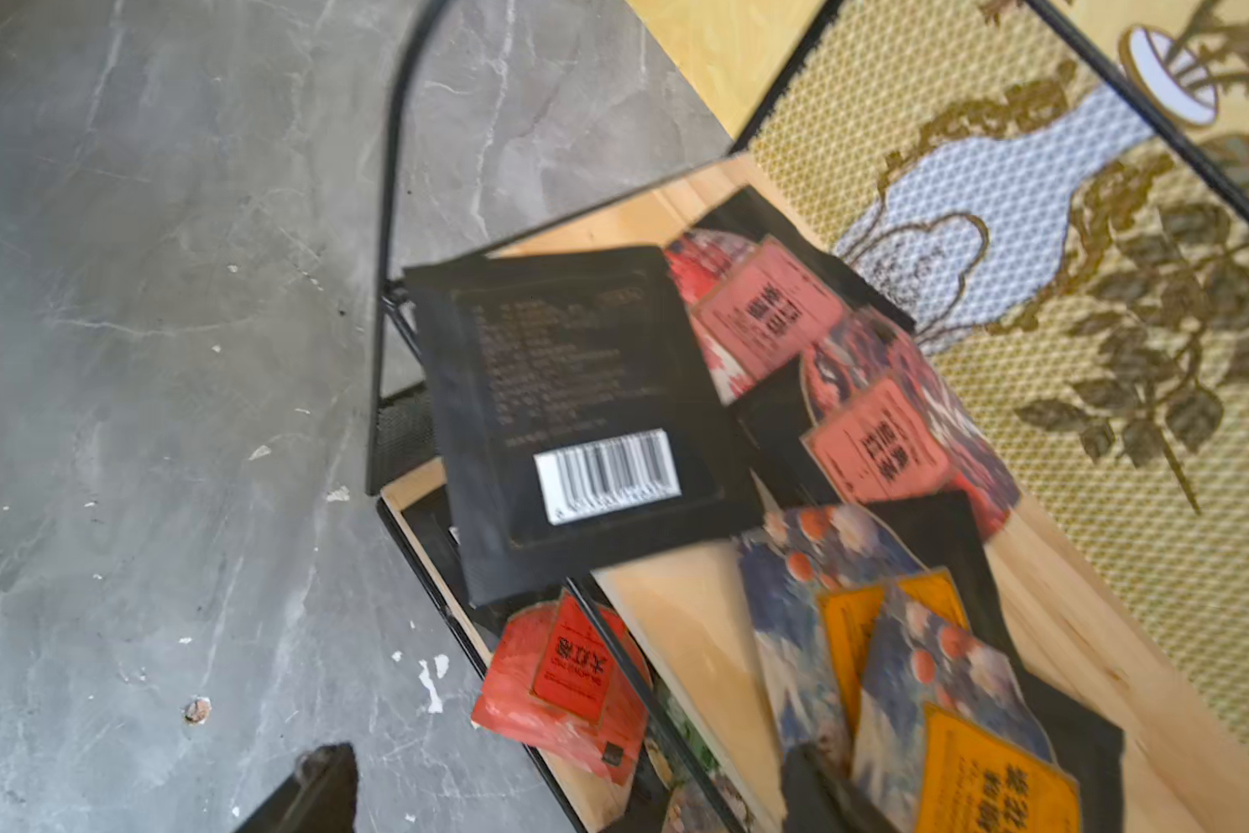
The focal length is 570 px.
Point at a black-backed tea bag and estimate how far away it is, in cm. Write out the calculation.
Location: (582, 434)
Opposite edges: (553, 255), (617, 563)
Apparent size = √((617 - 553)² + (563 - 255)²) = 315 px
Real size ≈ 8.6 cm
Distance = focal length · real size / apparent size = 570 · 8.6 / 315 = 15.6 cm
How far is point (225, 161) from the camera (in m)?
0.345
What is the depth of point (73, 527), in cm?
25.2
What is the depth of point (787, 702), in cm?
13.9
